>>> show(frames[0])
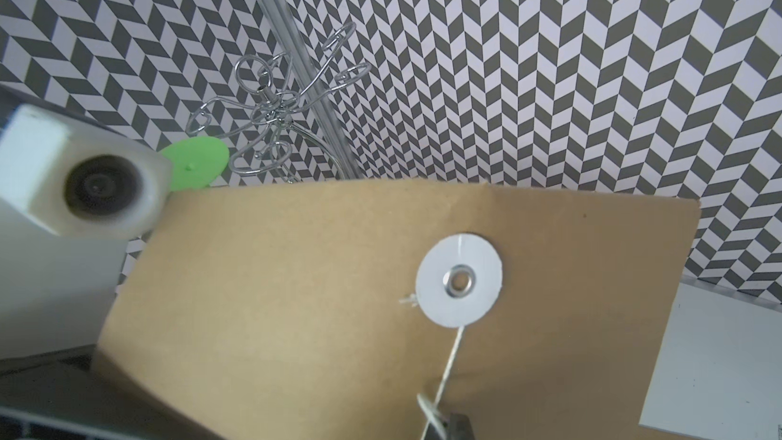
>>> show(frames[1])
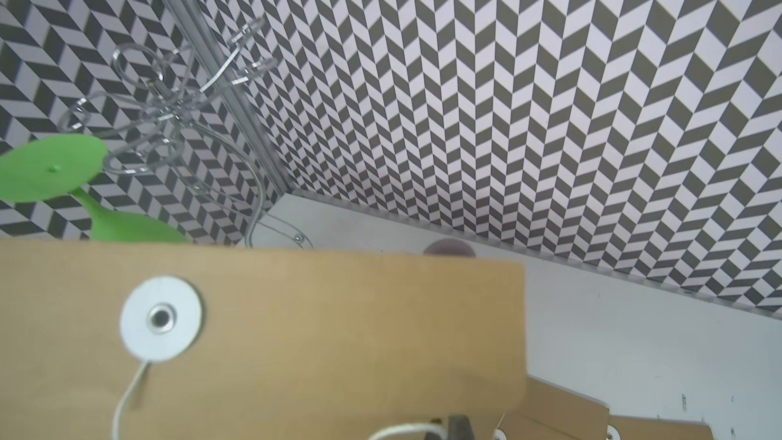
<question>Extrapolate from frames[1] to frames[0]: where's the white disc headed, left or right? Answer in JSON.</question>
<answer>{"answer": "right"}</answer>
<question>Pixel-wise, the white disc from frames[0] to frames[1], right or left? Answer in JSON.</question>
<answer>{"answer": "left"}</answer>
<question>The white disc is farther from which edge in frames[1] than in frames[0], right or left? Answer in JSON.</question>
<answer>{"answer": "right"}</answer>
